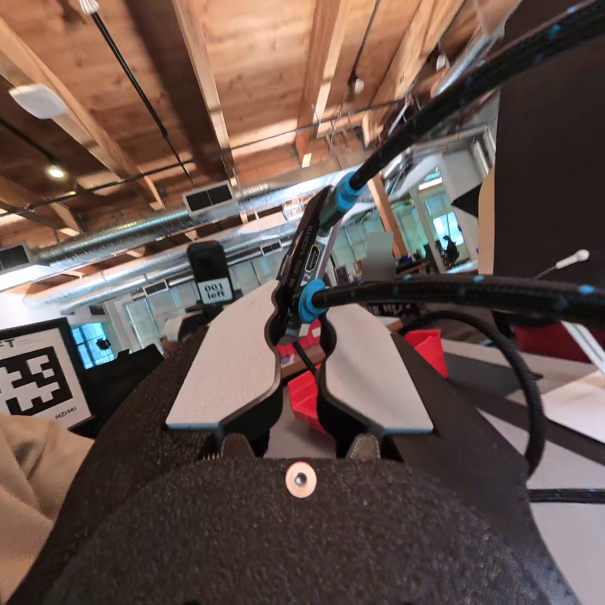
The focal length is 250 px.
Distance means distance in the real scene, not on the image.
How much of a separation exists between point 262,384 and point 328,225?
0.083 m

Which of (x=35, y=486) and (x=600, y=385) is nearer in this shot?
(x=35, y=486)

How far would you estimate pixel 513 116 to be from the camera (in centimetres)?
37.8

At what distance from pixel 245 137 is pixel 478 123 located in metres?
3.982

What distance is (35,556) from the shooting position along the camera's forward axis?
28.6 cm

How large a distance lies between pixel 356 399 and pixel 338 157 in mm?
4676

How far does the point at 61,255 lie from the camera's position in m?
3.433

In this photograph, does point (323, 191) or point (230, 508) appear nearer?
point (230, 508)

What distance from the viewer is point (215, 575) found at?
0.126 feet

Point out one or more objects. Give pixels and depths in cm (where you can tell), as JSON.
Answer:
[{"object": "red bin", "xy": [425, 350]}, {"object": "HDMI switch", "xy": [304, 249], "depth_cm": 12.7}]

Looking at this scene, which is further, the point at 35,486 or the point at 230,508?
the point at 35,486

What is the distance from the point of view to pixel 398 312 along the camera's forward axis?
4.244 metres

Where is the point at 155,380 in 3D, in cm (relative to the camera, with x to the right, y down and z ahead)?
(-4.3, 2.2, 7.3)

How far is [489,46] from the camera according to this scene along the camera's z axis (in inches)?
100.33

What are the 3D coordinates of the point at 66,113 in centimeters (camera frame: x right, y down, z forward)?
(-194.0, -154.7, 208.2)

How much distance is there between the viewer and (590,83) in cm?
28.5

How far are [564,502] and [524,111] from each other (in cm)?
48.2

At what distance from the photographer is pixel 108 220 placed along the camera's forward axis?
410.4 cm
